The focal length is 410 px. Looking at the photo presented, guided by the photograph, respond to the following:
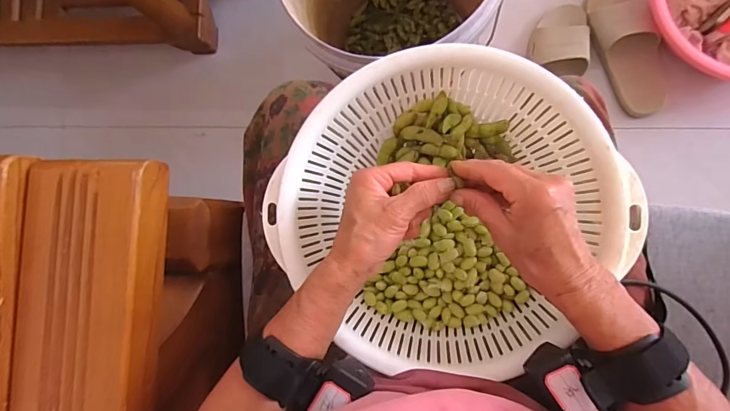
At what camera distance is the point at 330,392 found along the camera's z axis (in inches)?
11.80

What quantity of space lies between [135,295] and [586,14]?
0.877 meters

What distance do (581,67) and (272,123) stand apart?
0.614m

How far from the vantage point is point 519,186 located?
0.921 ft

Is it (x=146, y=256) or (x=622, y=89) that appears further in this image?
(x=622, y=89)

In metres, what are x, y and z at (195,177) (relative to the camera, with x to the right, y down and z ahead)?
(-0.371, -0.062, 0.900)

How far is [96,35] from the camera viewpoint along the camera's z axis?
934 millimetres

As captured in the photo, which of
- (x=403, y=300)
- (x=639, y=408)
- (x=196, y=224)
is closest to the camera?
(x=639, y=408)

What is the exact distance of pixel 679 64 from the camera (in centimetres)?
74.3

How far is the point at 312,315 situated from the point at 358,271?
0.154 ft

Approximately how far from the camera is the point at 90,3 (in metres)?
0.904

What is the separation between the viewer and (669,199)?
0.744 meters

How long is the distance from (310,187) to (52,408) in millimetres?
279

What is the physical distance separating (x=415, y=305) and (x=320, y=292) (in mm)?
124

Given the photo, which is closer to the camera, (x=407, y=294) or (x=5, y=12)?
(x=407, y=294)

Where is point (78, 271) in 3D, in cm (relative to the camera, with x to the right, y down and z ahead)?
(-23.7, 5.5, 34.0)

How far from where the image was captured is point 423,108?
1.276 ft

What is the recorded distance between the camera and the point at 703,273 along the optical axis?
394mm

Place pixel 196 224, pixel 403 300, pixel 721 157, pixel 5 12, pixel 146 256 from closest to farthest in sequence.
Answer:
pixel 146 256 < pixel 403 300 < pixel 196 224 < pixel 721 157 < pixel 5 12

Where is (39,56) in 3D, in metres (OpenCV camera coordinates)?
(-0.746, -0.343, 0.942)

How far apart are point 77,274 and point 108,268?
0.029 metres

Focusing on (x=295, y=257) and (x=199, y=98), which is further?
(x=199, y=98)

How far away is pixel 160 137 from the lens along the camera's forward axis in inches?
34.54
